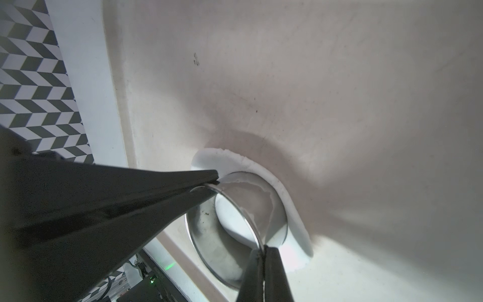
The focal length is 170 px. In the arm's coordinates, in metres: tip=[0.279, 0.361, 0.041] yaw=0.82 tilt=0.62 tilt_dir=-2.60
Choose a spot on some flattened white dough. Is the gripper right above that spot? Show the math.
Flattened white dough: at (292, 214)
Spot straight below the gripper: (270, 236)
Error right in the image ~ 0.009 m
Error up in the image ~ 0.011 m
Image right, in the arm's axes = (cos(yaw), sin(yaw)) = (cos(0.82), sin(0.82)) = (0.682, 0.731)
Image up, in the arm's axes = (-sin(yaw), cos(yaw)) = (-0.731, 0.682)
Move = error right * image right + error up * image up = 0.009 * (0.682, 0.731) + 0.011 * (-0.731, 0.682) = (-0.002, 0.014) m
Goal = tip + move = (0.279, 0.361) + (-0.002, 0.014) = (0.277, 0.375) m
Distance to move = sqrt((-0.002)**2 + 0.014**2) = 0.014 m
Lined up (within 0.02 m)? 0.014 < 0.02, so yes
